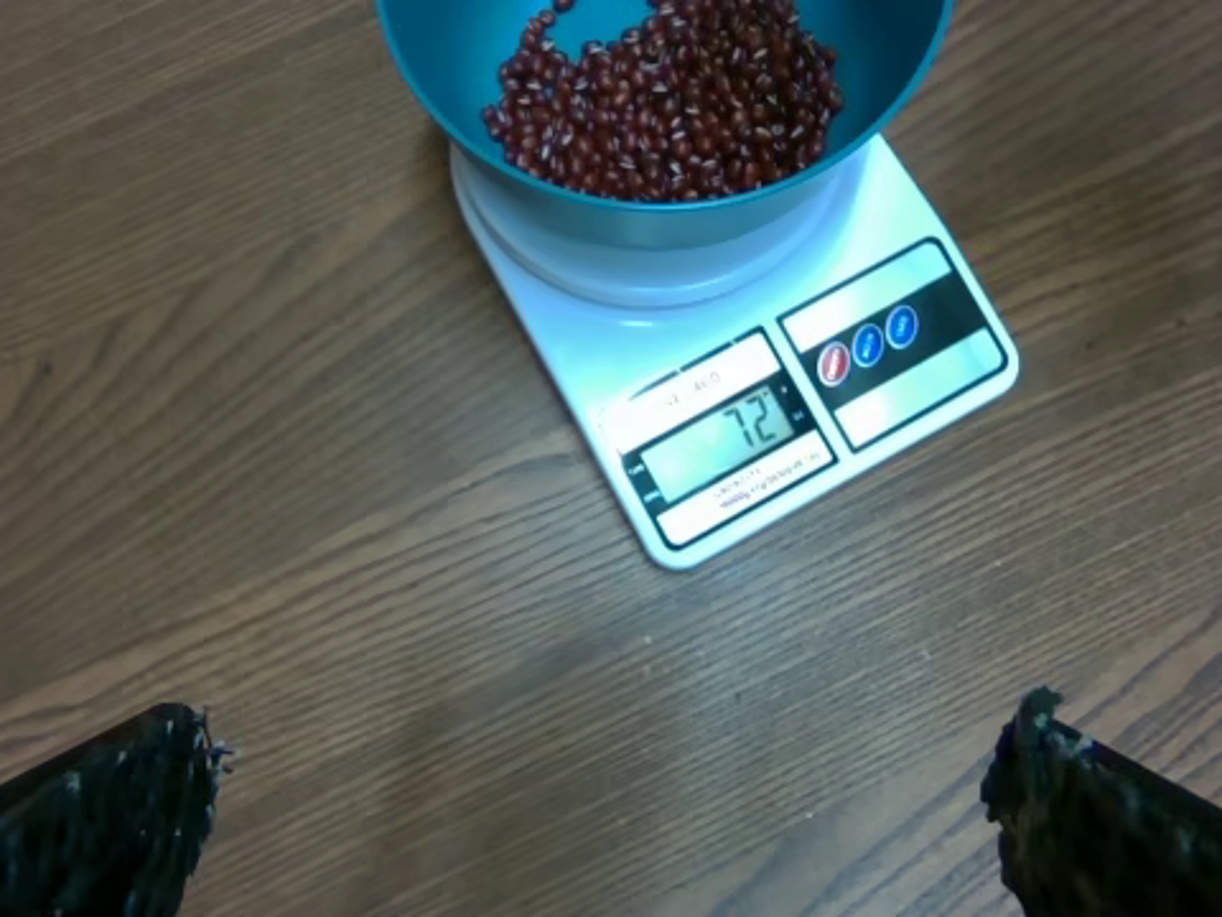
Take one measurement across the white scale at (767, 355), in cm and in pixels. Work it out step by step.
Real size ≈ 15.1 cm
Edges: (550, 370), (907, 175)
Apparent size = sqrt((907 - 550)^2 + (370 - 175)^2) = 407 px
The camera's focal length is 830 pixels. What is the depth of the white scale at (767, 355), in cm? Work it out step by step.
Depth = focal length * real size / apparent size = 830 * 15.1 / 407 = 30.8 cm
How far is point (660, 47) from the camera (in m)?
0.294
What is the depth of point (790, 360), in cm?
29.5
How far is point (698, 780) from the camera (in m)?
0.285
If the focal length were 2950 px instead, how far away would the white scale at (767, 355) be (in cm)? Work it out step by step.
Depth = focal length * real size / apparent size = 2950 * 15.1 / 407 = 109.4 cm
